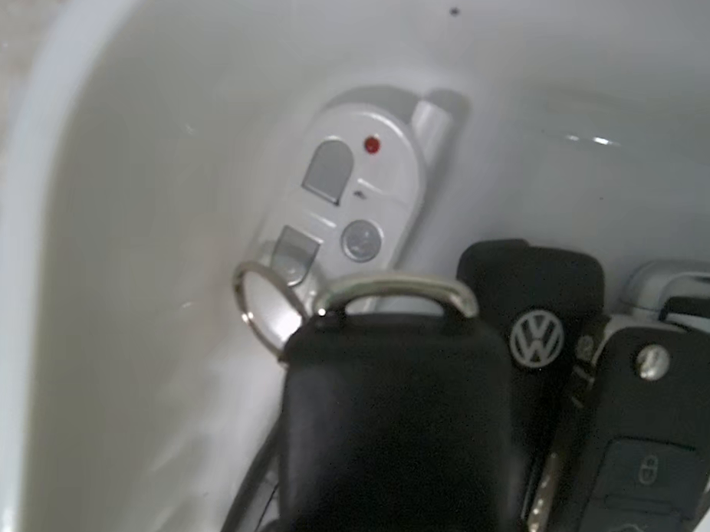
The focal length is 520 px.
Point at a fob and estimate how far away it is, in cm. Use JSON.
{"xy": [654, 381], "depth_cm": 10.2}
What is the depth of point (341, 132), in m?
0.12
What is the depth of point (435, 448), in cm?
7.7
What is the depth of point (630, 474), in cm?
10.4
